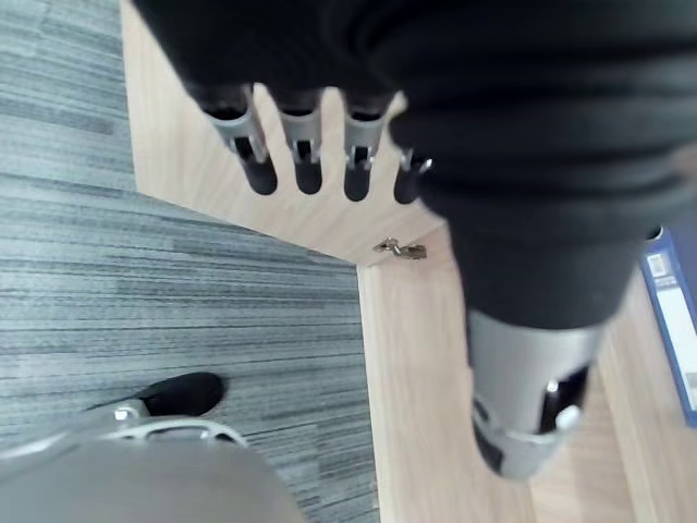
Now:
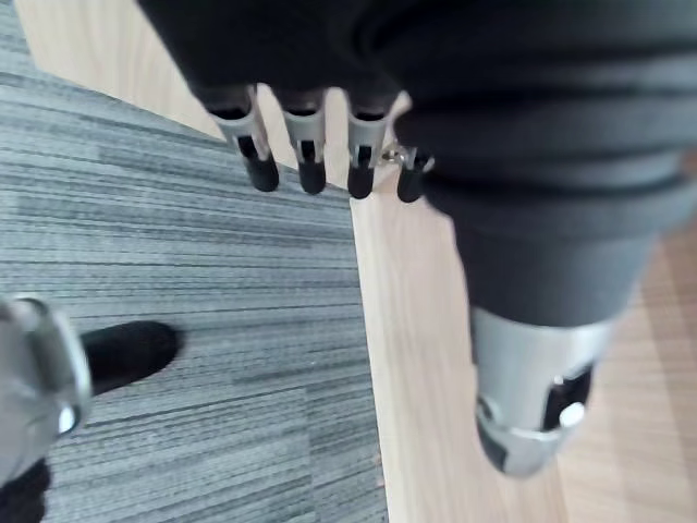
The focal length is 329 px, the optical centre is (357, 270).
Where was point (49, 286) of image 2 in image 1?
[136, 346]
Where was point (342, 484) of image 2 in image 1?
[344, 505]
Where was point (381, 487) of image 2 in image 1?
[376, 509]
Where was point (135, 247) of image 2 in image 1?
[195, 314]
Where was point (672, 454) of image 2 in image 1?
[618, 492]
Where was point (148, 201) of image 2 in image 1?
[206, 278]
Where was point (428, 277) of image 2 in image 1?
[418, 334]
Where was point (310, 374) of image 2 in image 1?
[321, 412]
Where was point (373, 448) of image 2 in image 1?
[370, 476]
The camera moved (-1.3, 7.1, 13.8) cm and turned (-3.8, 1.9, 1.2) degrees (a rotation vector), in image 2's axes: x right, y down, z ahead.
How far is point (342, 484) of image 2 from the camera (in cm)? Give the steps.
Match in image 1: (344, 505)
Lens distortion: small
With the camera's turn undone = (344, 505) rotated by (3.8, -1.9, -1.2) degrees = (338, 474)
Parallax in y = 474 - 484 = -10 px
Pixels from centre = 474 - 270 = 204 px
Depth = (focal length × move down - pixels from centre × move ahead) / parallax = (329 × 7.1 - 204 × 13.8) / (-10) = (2335.9 - 2815.2) / (-10) = -479.3 / (-10) = 47.9 cm
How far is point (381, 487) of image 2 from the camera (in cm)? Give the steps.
Match in image 1: (376, 509)
Lens distortion: small
With the camera's turn undone = (376, 509) rotated by (3.8, -1.9, -1.2) degrees = (369, 477)
Parallax in x = 369 - 381 = -12 px
Pixels from centre = 369 - 357 = 12 px
Depth = (focal length × move right - pixels from centre × move ahead) / parallax = (329 × (-1.3) - 12 × 13.8) / (-12) = (-427.7 - 165.6) / (-12) = -593.3 / (-12) = 49.4 cm
